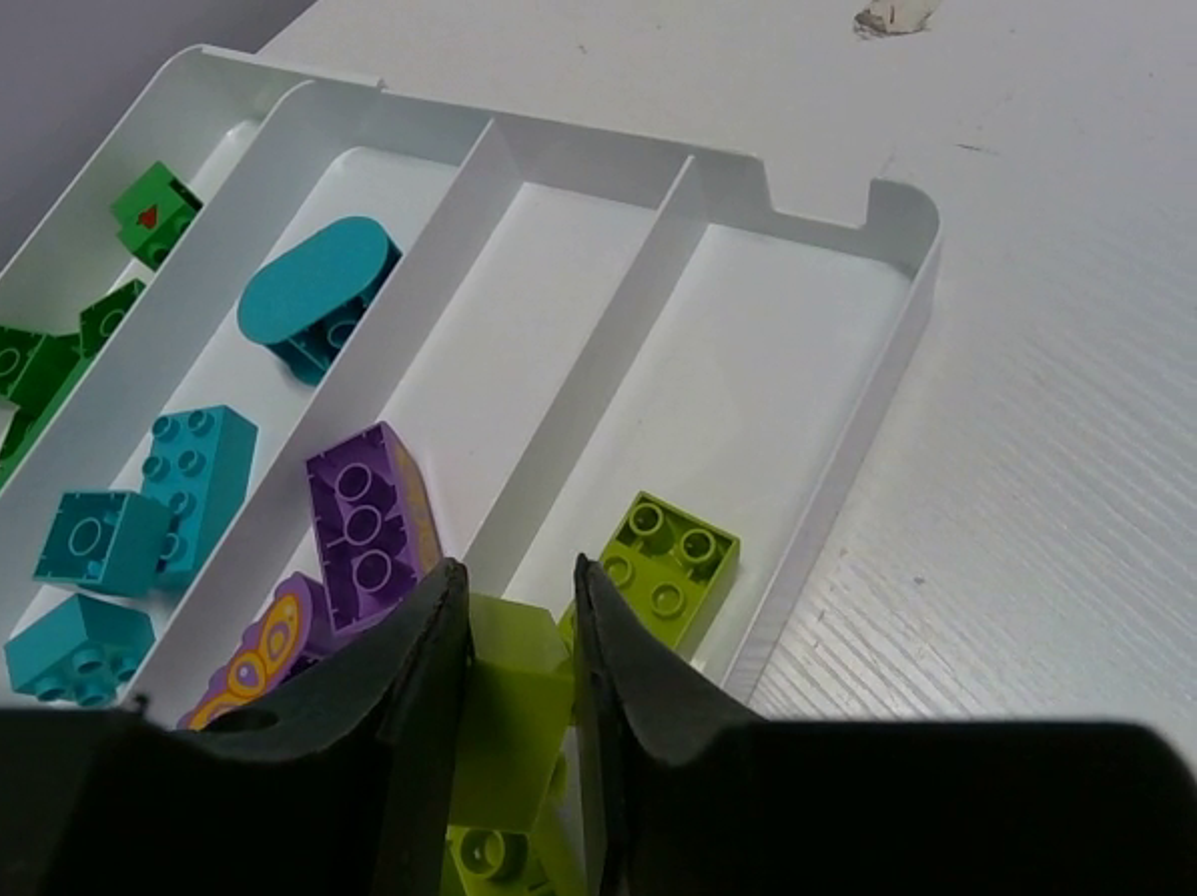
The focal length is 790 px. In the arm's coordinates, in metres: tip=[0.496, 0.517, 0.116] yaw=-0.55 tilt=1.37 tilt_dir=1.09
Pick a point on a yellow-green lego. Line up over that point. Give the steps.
Yellow-green lego: at (510, 702)
Going straight down, the gripper lands at: (561, 616)
Gap right in the picture ≈ -0.001 m
Gap up in the picture ≈ -0.024 m
Picture right, in the arm's axes = (cos(yaw), sin(yaw)) = (cos(-0.55), sin(-0.55)) = (0.853, -0.523)
Picture up, in the arm's axes = (-sin(yaw), cos(yaw)) = (0.523, 0.853)
Move = gap right × picture right + gap up × picture up = -0.001 × (0.853, -0.523) + (-0.024) × (0.523, 0.853) = (-0.013, -0.020) m
Goal = tip + move = (0.496, 0.517) + (-0.013, -0.020) = (0.483, 0.497) m
Length of the move = √((-0.013)² + (-0.020)²) = 0.024 m
Already lined up (within 0.02 m)? 0.024 ≥ 0.02, so no
